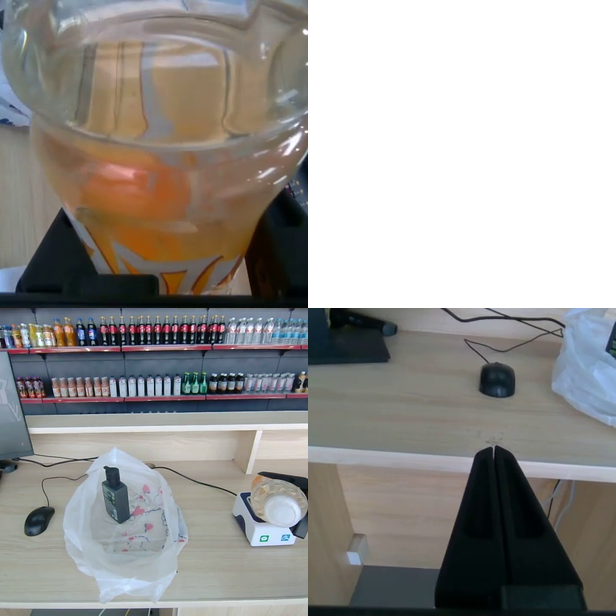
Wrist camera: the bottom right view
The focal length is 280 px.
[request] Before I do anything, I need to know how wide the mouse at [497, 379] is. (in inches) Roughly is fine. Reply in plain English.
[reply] The physical width of the mouse at [497, 379] comes out to 2 in.
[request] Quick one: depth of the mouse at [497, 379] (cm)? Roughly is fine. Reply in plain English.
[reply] From the viewpoint of this photo, the mouse at [497, 379] is 40 cm away.
